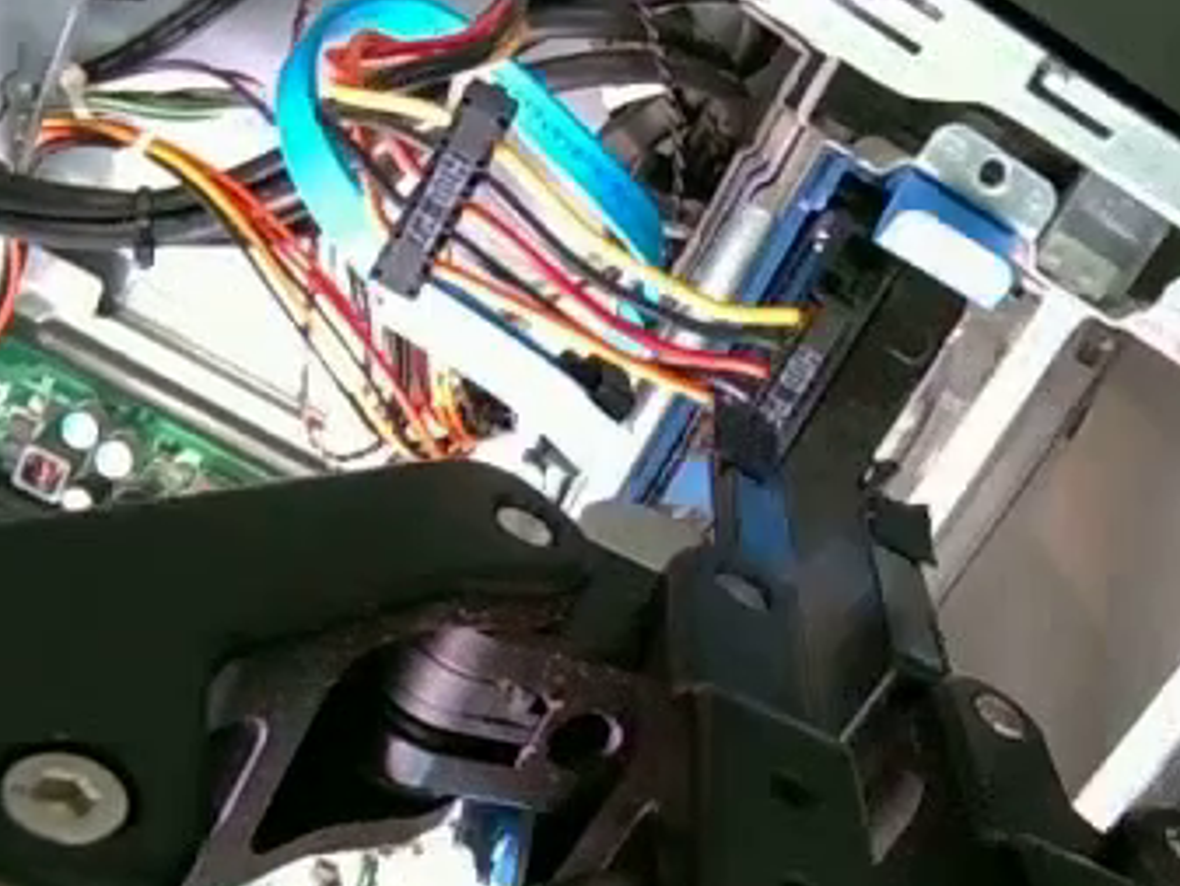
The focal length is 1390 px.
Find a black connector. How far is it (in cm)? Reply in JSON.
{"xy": [460, 159], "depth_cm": 15.5}
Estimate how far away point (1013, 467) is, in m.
0.34
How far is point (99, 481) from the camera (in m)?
0.33
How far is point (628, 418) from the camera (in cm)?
18.2
